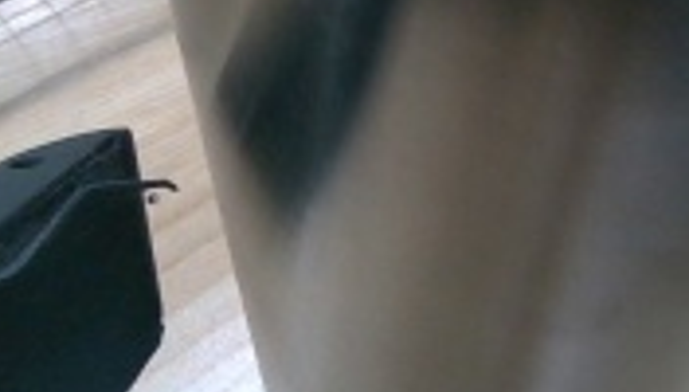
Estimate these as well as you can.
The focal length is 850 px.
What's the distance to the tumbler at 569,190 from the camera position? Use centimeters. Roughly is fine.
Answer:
About 6 cm.
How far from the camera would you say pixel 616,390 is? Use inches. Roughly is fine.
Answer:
It's roughly 3 in from the lens.
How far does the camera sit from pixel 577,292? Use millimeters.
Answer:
The depth is 73 mm.
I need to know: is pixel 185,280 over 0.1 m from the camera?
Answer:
yes
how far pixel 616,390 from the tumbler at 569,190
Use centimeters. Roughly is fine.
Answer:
Best guess: 4 cm.
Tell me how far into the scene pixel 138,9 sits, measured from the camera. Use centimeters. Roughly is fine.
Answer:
I'd estimate 27 cm.
